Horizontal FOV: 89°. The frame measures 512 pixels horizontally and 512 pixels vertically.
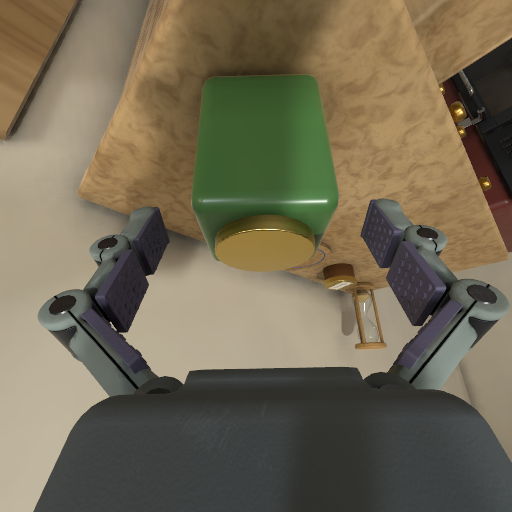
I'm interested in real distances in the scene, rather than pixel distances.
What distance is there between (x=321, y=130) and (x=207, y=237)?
0.080 metres

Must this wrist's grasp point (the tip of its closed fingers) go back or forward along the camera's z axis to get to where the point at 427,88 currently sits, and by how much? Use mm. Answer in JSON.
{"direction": "forward", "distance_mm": 24}

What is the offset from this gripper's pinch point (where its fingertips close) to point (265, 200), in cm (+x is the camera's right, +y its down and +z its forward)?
(0.0, -0.6, -2.4)

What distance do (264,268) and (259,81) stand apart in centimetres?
10.7

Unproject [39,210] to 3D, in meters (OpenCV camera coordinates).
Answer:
(-0.202, -0.042, 0.242)

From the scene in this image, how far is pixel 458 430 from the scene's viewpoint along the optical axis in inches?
1.67

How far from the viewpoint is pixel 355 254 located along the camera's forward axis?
395 millimetres

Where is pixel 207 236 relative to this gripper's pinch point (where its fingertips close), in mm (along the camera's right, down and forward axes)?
(-30, 9, 1)

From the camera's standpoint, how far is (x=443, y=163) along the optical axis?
223 mm

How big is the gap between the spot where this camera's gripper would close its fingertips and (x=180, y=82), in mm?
101

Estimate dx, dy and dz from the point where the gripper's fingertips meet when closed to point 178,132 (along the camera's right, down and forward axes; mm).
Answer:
(-61, -71, 51)

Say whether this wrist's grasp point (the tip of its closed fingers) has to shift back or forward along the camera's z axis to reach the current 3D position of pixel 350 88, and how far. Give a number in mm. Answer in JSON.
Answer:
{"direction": "forward", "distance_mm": 24}

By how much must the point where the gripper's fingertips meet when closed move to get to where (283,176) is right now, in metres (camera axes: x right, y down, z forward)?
(0.008, -0.017, -0.021)

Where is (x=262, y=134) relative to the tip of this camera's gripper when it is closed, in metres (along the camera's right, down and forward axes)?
(-0.001, -0.042, -0.009)

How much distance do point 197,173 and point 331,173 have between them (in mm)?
62

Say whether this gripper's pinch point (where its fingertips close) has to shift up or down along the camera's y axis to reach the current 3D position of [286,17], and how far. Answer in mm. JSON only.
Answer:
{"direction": "up", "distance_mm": 100}

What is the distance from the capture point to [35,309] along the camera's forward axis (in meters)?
0.218

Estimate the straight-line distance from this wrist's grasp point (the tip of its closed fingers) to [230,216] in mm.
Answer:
25

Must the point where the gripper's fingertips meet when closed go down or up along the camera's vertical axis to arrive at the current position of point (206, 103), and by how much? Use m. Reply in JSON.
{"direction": "up", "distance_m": 0.064}

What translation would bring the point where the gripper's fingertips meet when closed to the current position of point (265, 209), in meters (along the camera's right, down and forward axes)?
(0.000, -0.002, -0.022)
